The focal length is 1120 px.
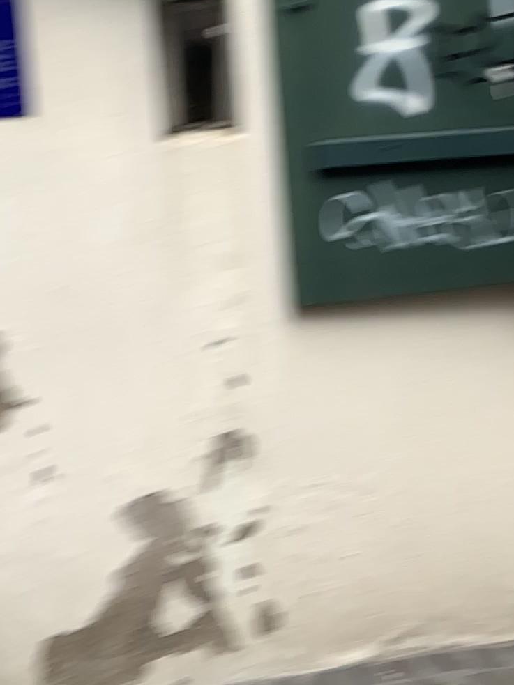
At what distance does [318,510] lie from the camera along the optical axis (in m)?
2.67

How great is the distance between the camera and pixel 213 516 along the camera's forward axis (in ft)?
8.62

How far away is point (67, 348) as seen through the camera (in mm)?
2530

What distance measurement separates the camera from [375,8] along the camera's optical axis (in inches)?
95.8

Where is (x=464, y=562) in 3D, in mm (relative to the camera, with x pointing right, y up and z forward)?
(500, -526, 2754)

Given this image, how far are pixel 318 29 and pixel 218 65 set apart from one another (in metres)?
0.24

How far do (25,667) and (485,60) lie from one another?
1.71 m

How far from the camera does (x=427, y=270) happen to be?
100 inches

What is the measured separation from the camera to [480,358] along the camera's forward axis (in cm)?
267

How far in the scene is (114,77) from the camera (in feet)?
8.00

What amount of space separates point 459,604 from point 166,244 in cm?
112

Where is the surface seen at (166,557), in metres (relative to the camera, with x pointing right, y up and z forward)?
(-0.20, -0.48, 2.63)

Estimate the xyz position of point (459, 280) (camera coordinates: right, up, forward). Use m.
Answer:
(0.47, 0.14, 2.57)

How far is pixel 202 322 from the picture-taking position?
8.38 ft

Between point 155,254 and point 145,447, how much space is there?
0.44 meters

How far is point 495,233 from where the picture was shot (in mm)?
2545
